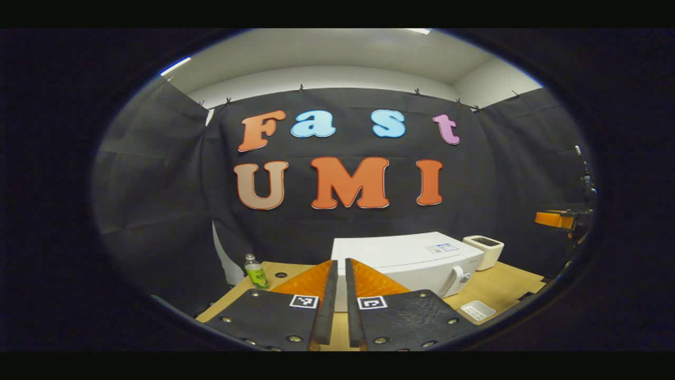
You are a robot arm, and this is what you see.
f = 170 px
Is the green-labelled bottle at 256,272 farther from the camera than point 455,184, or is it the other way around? Point 455,184.
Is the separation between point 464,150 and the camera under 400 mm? Nope.
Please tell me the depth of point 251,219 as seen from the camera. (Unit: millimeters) About 848 mm.
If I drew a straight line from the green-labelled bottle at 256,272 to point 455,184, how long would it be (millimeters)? About 1123 mm.
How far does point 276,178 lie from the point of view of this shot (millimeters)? About 827 mm.
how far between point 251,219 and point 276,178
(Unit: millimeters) About 305 mm.
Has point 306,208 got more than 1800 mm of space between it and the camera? Nope.
